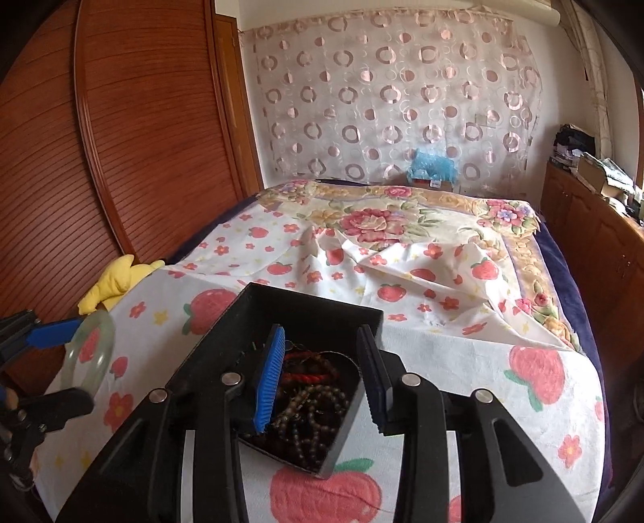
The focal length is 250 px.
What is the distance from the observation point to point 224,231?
2.974ft

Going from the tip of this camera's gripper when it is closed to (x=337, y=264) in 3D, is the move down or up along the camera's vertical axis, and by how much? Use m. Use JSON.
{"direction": "up", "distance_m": 0.056}

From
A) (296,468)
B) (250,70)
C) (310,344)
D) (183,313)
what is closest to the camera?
(296,468)

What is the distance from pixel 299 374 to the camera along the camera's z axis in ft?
0.614

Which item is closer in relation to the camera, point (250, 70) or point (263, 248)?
point (263, 248)

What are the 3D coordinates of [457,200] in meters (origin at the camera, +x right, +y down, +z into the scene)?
(0.652, -0.339, 1.028)

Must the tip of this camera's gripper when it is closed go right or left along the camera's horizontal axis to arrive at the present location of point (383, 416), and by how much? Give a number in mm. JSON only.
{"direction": "right", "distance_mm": 19}

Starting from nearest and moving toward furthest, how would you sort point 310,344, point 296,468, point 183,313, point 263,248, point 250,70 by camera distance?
1. point 296,468
2. point 310,344
3. point 183,313
4. point 263,248
5. point 250,70

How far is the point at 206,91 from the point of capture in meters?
0.846

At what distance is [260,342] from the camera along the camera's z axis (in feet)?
0.763

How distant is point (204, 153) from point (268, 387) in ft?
3.875

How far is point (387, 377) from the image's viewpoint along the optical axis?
0.254ft

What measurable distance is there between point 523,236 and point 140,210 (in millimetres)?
1528

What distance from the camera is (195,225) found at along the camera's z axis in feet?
3.324

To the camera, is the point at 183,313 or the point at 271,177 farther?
the point at 271,177

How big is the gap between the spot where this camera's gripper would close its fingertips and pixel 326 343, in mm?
91

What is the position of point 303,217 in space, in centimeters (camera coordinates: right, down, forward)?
(-7.8, -23.4, 107.4)

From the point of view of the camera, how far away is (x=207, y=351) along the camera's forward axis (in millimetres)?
183

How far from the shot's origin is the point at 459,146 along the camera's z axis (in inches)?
57.29

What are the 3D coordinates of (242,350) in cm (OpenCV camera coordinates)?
(-7.5, 7.6, 22.1)

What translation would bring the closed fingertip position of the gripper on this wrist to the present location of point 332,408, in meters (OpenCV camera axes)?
(0.007, 0.063, 0.032)

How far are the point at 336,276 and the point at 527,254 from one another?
0.738 metres

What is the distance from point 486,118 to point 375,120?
0.847 m

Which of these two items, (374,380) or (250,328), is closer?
(374,380)

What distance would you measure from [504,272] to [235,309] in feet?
2.662

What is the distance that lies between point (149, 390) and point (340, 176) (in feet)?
6.648

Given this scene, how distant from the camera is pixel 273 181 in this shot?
221.1 cm
